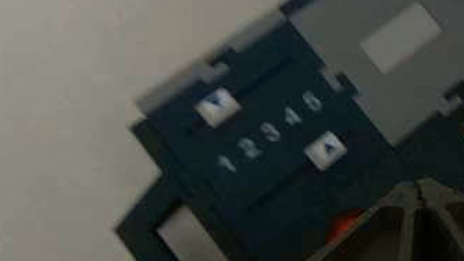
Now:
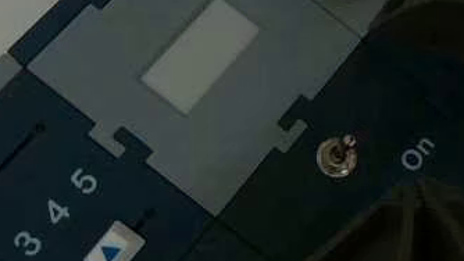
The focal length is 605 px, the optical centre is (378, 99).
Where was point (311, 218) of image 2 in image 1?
[454, 164]
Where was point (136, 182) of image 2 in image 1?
[345, 110]
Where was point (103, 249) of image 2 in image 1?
[325, 145]
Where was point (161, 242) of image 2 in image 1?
[354, 154]
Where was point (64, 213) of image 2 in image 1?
[296, 118]
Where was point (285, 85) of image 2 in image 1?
[452, 71]
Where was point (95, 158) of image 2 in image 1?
[321, 88]
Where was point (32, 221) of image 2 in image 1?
[275, 118]
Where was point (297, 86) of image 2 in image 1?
[460, 73]
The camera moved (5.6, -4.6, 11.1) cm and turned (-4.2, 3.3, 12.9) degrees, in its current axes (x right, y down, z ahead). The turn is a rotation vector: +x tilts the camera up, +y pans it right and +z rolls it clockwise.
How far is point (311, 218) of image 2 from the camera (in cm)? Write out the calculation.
Same point in image 1: (454, 164)
Lens distortion: small
With the camera's turn undone = (454, 164) rotated by (4.2, -3.3, -12.9) degrees = (426, 105)
Shift in x = 426 − 311 = 115 px
Pixels from centre = 426 − 378 = 48 px
Depth = (focal length × move right − pixels from centre × move ahead) / shift = (605 × 5.6 − 48 × 11.1) / 115 = (3388 − 532.8) / 115 = 2855.2 / 115 = 24.8 cm
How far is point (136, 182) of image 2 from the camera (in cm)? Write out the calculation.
Same point in image 1: (345, 110)
Lens distortion: small
With the camera's turn undone = (345, 110) rotated by (4.2, -3.3, -12.9) degrees = (308, 77)
Shift in x = 308 − 136 = 172 px
Pixels from centre = 308 − 378 = -70 px
Depth = (focal length × move right − pixels from centre × move ahead) / shift = (605 × 5.6 − (-70) × 11.1) / 172 = (3388 − (-777)) / 172 = 4165 / 172 = 24.2 cm
